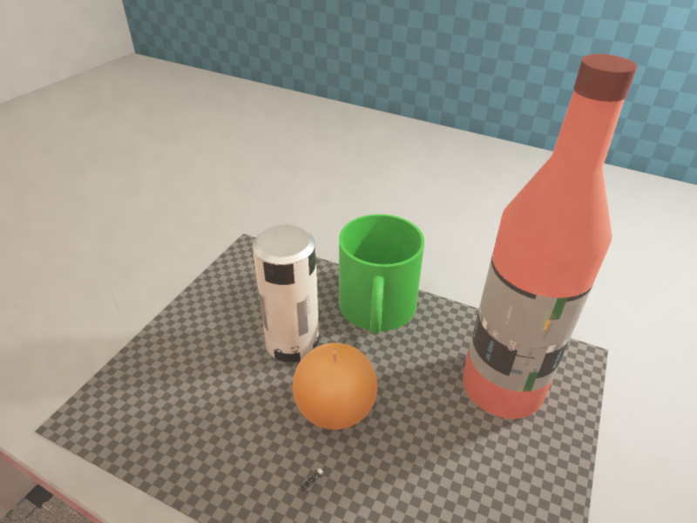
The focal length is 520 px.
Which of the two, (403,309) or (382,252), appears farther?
(382,252)

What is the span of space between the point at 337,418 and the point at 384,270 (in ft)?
0.472

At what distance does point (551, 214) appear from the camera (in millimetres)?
340

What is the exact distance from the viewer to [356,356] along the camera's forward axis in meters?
0.436

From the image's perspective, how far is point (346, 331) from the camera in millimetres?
541

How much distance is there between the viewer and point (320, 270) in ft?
2.016

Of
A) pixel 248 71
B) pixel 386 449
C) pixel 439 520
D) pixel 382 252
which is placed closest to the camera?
pixel 439 520

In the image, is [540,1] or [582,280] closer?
[582,280]

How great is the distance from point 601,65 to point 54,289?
577 millimetres

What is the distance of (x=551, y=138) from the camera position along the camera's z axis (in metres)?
0.847

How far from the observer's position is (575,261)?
1.134ft

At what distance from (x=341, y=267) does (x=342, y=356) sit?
11.8 cm

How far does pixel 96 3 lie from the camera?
107.5cm

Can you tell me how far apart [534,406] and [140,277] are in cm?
44.5

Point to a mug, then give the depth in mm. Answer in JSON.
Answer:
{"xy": [364, 276], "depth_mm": 498}

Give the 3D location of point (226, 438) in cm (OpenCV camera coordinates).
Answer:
(-10.4, 15.2, 44.6)

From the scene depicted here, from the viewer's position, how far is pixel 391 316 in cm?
53.0

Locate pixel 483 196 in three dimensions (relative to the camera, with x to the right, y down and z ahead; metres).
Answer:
(0.194, -0.093, 0.744)

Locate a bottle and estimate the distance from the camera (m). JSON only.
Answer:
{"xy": [548, 252], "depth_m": 0.346}
